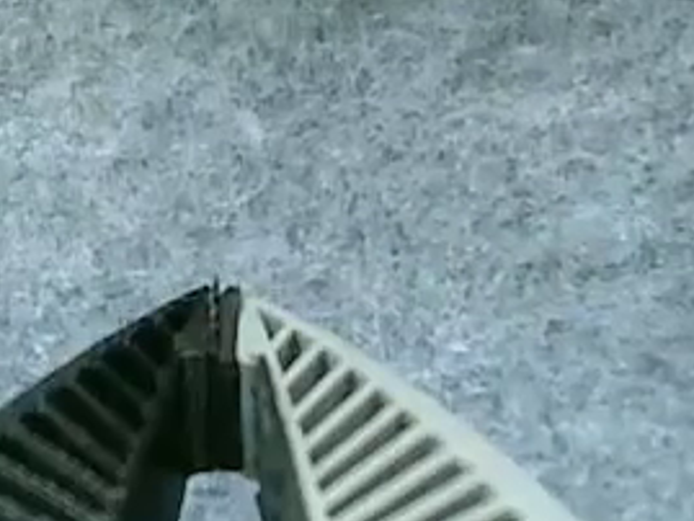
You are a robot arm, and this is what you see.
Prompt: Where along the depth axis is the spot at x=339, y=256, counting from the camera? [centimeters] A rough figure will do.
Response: 14 cm

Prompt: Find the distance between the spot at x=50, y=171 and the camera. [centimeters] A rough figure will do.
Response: 14 cm

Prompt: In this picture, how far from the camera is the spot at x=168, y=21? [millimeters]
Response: 144 mm

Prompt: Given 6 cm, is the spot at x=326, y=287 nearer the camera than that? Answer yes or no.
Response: no

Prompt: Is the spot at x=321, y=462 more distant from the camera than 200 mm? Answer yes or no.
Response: no

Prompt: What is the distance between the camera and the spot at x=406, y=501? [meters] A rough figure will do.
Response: 0.09 m

